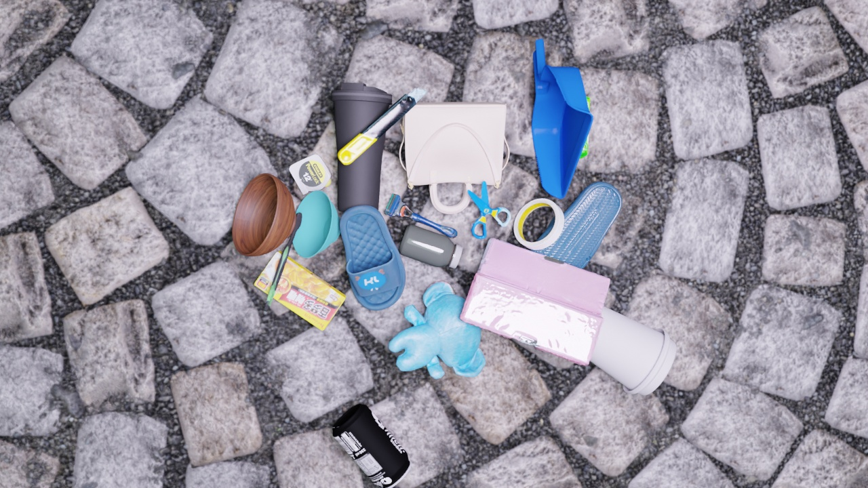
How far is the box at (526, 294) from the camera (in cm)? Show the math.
Edges: (472, 280), (601, 326)
Actual size ~ 23.6 cm
Size in pixels = sqrt((601 - 472)**2 + (326 - 280)**2) = 137 px
Focal length ~ 620 px
Depth = focal length * actual size / size in pixels = 620 * 23.6 / 137 = 106.8 cm
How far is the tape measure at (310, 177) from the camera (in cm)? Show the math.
Edges: (295, 182), (327, 166)
Actual size ~ 6.4 cm
Size in pixels = sqrt((327 - 295)**2 + (182 - 166)**2) = 36 px
Depth = focal length * actual size / size in pixels = 620 * 6.4 / 36 = 110.2 cm
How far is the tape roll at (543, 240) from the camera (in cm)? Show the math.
Edges: (538, 198), (538, 250)
Actual size ~ 9.4 cm
Size in pixels = 250 - 198 = 52 px
Depth = focal length * actual size / size in pixels = 620 * 9.4 / 52 = 112.1 cm
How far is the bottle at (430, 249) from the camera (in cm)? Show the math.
Edges: (402, 237), (460, 258)
Actual size ~ 11.1 cm
Size in pixels = sqrt((460 - 402)**2 + (258 - 237)**2) = 62 px
Depth = focal length * actual size / size in pixels = 620 * 11.1 / 62 = 111.0 cm
